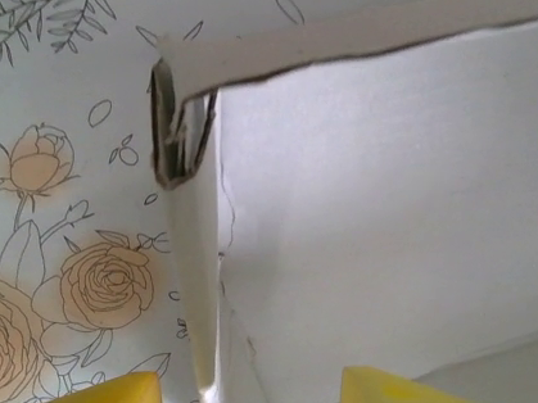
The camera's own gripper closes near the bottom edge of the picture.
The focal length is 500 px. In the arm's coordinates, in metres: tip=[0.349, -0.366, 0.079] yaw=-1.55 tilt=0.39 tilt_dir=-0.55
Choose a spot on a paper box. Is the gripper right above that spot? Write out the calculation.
Paper box: pixel (406, 185)
Where the gripper would land: (211, 306)
Offset right in the image ≈ 0.059 m
Offset up in the image ≈ 0.034 m
Image right, in the arm's axes = (cos(yaw), sin(yaw)) = (cos(-1.55), sin(-1.55)) = (0.021, -1.000)
Image up, in the arm's axes = (-sin(yaw), cos(yaw)) = (1.000, 0.021)
Move = offset right × image right + offset up × image up = 0.059 × (0.021, -1.000) + 0.034 × (1.000, 0.021) = (0.035, -0.058) m
Target = tip + move = (0.349, -0.366) + (0.035, -0.058) = (0.384, -0.424) m
Distance to move = √(0.035² + (-0.058)²) = 0.068 m
Lined up (within 0.02 m)? 0.068 ≥ 0.02, so no
